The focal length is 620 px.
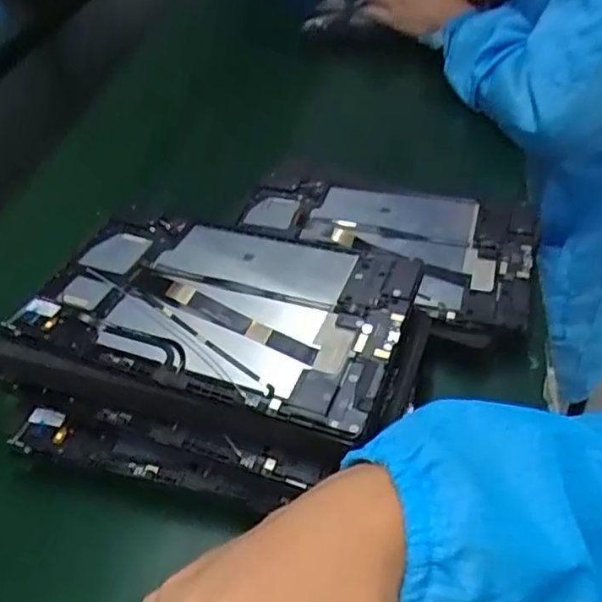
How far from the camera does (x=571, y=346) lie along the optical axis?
860 mm

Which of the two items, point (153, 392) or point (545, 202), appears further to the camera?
point (545, 202)

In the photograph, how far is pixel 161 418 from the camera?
0.367 meters

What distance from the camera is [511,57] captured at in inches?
24.45

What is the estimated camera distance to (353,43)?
840 millimetres

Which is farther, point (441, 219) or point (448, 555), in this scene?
point (441, 219)

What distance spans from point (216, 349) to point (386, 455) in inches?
5.15

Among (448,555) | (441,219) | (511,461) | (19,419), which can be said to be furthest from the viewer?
(441,219)

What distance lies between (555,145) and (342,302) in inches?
13.77

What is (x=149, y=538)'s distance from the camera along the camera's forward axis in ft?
1.255

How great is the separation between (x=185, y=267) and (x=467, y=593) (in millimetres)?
264

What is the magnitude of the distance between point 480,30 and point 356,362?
44.1cm

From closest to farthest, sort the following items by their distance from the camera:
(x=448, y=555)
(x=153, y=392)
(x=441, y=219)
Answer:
1. (x=448, y=555)
2. (x=153, y=392)
3. (x=441, y=219)

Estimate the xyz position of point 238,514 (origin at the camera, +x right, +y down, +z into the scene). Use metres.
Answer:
(-0.037, 0.124, 0.362)

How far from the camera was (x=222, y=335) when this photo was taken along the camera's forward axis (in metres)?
0.379

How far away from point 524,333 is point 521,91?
0.880 feet

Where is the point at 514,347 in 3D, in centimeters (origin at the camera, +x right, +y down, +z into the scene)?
(14.5, 3.2, 43.1)

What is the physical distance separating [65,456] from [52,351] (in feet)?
0.210

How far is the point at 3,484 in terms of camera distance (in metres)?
0.379

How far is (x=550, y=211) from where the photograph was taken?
742 millimetres

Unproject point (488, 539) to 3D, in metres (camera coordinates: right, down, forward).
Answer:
(0.076, 0.097, 0.257)

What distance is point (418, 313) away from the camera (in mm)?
431

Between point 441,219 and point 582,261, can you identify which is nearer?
point 441,219
